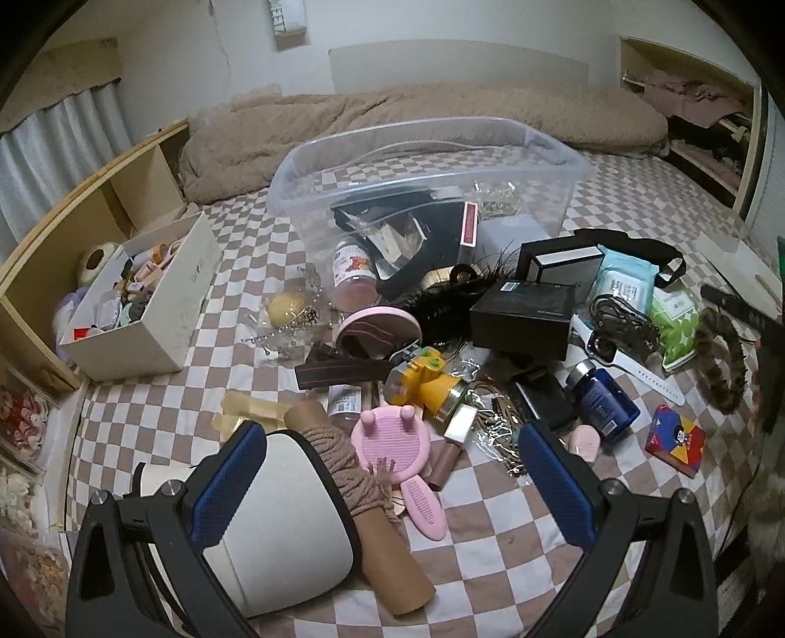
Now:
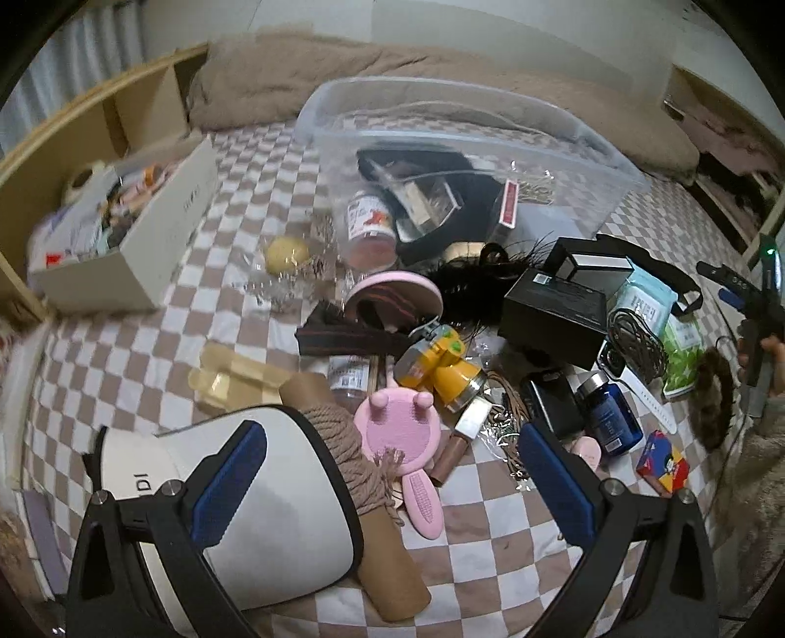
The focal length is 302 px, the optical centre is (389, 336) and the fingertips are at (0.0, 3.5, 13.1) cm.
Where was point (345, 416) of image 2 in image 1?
[339, 434]
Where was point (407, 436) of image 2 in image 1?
[399, 447]
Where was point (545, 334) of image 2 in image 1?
[513, 336]
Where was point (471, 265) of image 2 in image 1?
[445, 289]
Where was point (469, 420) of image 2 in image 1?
[459, 427]
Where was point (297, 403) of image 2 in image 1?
[298, 427]
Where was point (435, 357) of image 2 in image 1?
[415, 374]
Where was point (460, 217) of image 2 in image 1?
[430, 247]
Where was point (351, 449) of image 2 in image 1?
[344, 460]
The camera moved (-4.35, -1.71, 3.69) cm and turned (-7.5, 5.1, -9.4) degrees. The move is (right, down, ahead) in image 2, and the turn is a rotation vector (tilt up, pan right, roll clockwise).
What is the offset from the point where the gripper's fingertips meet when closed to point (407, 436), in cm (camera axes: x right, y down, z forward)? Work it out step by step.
Match in image 1: (399, 447)
Lens distortion: small
Corrected for the turn = (399, 447) rotated by (7.5, -5.1, 9.4) degrees = (358, 402)
Disparity in x = 358 − 407 = -49 px
Pixels from centre = 358 − 389 = -31 px
Depth = (focal length × move right − pixels from centre × move ahead) ÷ disparity = (302 × (-4.35) − (-31) × 3.69) ÷ (-49) = (-1313.7 − (-114.39)) ÷ (-49) = -1199.31 ÷ (-49) = 24.5 cm
Right of the camera ≈ 1.5 cm
Down from the camera ≈ 8.4 cm
Offset = (right, down, depth) − fingertips = (1.5, 8.4, 24.5) − (0.0, 3.5, 13.1) = (1.5, 4.9, 11.4) cm
Is that point where the fingertips would close? no
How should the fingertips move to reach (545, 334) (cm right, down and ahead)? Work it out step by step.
Match in image 1: (513, 336)
Lens distortion: too large to triangulate
Depth ≈ 24.4 cm
Right of the camera ≈ 13.9 cm
Down from the camera ≈ -0.2 cm
Offset = (right, down, depth) − fingertips = (13.9, -0.2, 24.4) − (0.0, 3.5, 13.1) = (13.9, -3.7, 11.3) cm
Is that point where the fingertips would close? no
